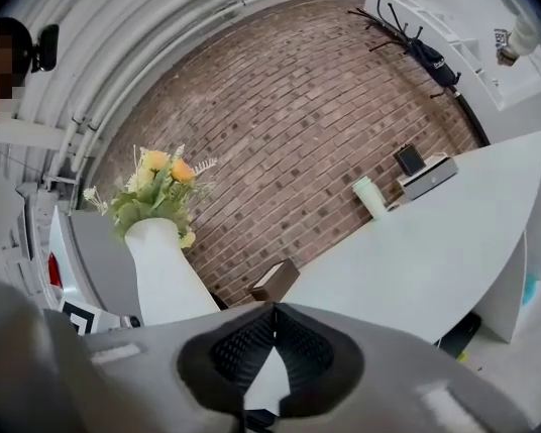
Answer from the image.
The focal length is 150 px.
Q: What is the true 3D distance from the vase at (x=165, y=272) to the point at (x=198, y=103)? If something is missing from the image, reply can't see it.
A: about 110.5cm
